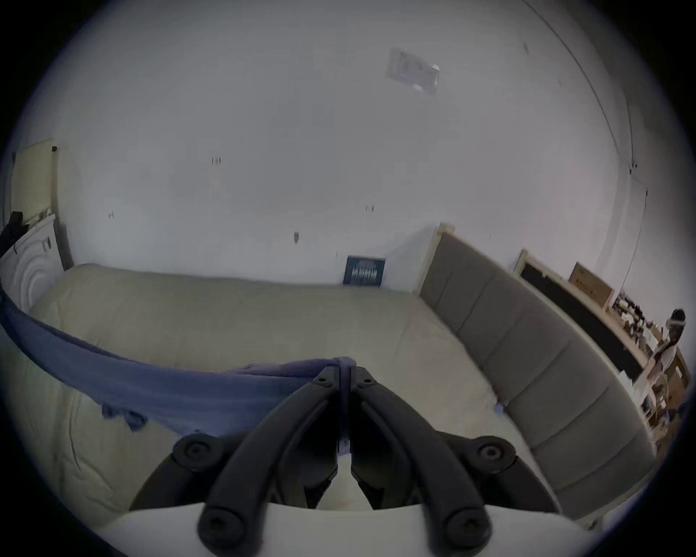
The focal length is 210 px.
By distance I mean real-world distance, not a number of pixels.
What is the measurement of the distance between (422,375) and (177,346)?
62.7 cm

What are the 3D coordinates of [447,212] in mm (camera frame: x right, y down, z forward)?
(459, -307, 846)

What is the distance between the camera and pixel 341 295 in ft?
2.441

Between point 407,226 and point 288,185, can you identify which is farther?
point 407,226

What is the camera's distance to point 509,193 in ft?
2.825

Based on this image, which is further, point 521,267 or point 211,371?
point 521,267

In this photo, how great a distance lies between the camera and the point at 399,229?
84.2 centimetres

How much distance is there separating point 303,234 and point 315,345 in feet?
1.428

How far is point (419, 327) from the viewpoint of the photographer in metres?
0.629

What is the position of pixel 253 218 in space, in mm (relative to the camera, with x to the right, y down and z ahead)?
(-349, -224, 690)

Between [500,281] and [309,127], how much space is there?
772 mm

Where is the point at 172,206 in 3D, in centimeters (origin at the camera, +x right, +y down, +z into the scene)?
(-68.4, -28.0, 57.4)

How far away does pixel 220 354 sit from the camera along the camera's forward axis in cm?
41.5

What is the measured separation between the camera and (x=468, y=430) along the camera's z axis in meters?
0.318

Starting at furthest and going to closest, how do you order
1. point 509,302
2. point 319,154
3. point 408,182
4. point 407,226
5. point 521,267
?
point 521,267
point 407,226
point 408,182
point 319,154
point 509,302

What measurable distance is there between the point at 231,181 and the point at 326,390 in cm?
76.9

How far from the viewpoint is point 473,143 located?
692mm

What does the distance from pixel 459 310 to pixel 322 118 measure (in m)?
0.803

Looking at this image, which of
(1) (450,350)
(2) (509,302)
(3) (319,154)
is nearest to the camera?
(2) (509,302)

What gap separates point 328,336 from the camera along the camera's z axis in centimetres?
54.8

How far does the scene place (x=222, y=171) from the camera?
1.890ft

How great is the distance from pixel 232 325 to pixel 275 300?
17.5 centimetres

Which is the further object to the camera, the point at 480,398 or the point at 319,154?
the point at 319,154
